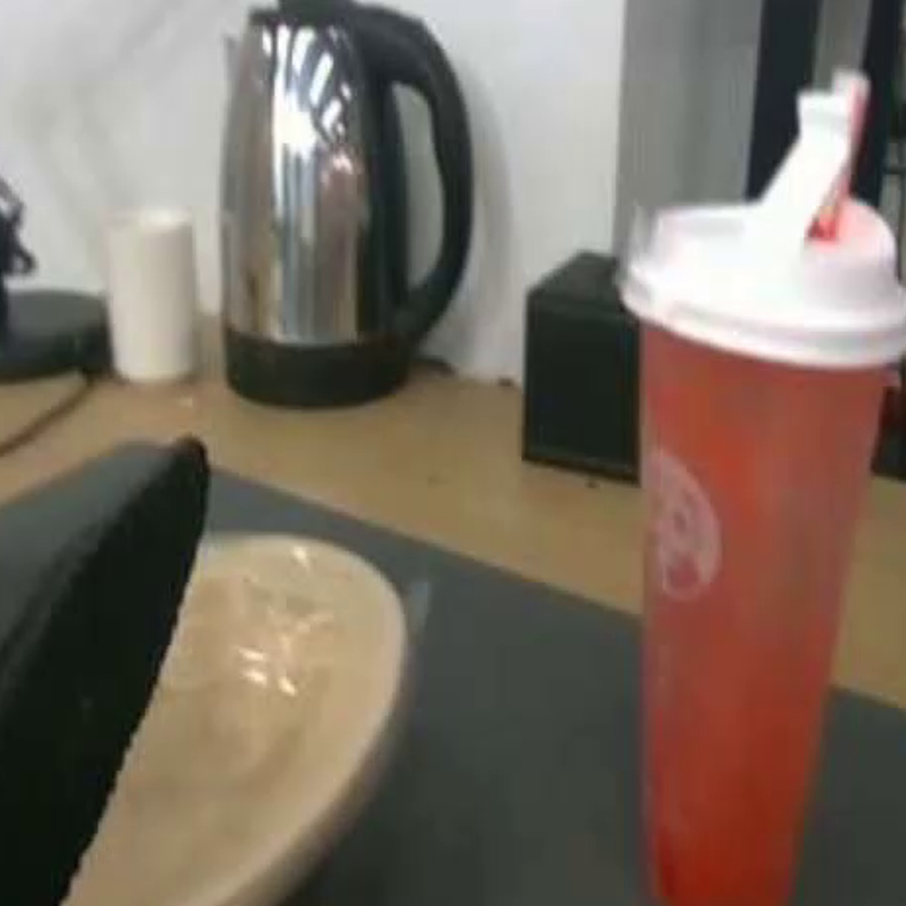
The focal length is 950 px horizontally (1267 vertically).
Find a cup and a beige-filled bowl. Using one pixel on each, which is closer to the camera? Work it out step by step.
Cup: pixel (151, 299), depth ≈ 74.8 cm
Beige-filled bowl: pixel (257, 754), depth ≈ 37.3 cm
Comparison: 37.3 < 74.8
Closer to the camera: beige-filled bowl
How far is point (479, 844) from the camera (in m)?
0.381
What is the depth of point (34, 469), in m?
0.643
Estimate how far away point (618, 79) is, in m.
0.716
